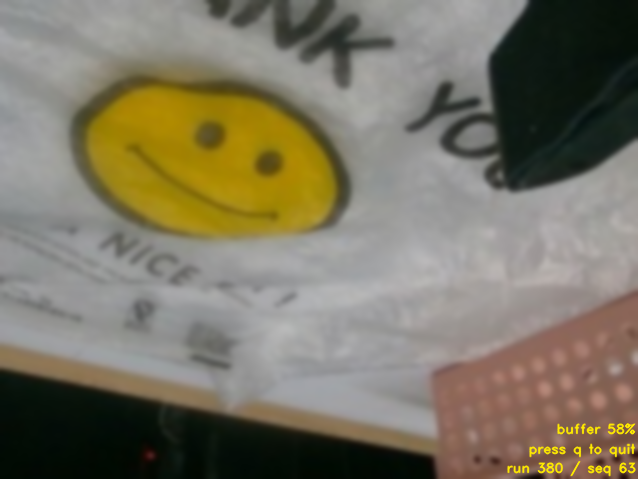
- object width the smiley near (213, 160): 0.11 m
